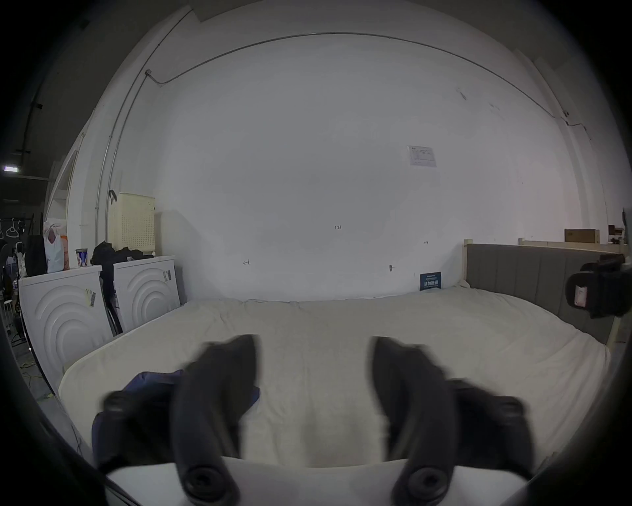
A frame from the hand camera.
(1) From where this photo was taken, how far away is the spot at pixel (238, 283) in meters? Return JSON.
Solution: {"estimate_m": 1.26}
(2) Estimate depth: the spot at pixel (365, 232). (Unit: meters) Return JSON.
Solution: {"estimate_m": 1.18}
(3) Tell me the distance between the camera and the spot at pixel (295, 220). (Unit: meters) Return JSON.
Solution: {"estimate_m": 1.20}
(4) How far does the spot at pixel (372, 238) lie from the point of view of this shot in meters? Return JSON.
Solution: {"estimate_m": 1.18}
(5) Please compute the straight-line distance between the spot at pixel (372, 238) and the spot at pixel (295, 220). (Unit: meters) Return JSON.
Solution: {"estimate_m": 0.51}
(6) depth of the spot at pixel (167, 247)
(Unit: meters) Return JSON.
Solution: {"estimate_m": 1.30}
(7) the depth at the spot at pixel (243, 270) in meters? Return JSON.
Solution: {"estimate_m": 1.25}
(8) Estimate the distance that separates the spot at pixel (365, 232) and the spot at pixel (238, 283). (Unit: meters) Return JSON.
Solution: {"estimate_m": 0.94}
